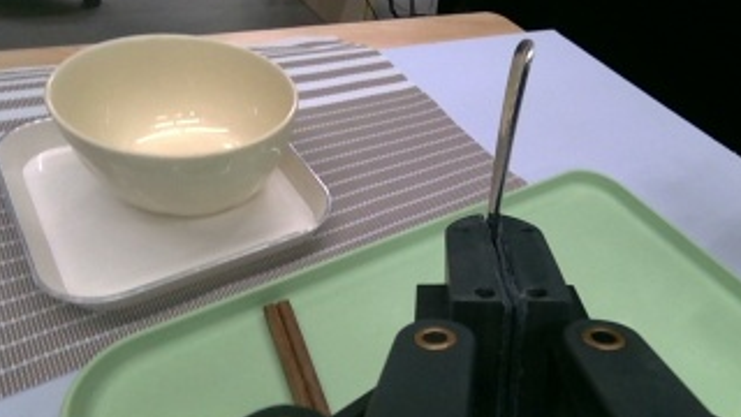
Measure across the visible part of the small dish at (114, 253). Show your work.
Real span ≈ 15.1 cm
Edges: (11, 207), (303, 240)
Apparent span = √((303 - 11)² + (240 - 207)²) = 294 px
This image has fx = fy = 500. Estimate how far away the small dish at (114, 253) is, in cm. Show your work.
Distance = focal length × real span / apparent span = 500 × 15.1 / 294 = 25.7 cm
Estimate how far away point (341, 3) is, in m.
1.747
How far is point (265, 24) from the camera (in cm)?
172.9
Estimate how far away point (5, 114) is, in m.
0.319
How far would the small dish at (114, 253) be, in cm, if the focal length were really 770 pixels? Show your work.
Distance = focal length × real span / apparent span = 770 × 15.1 / 294 = 39.5 cm
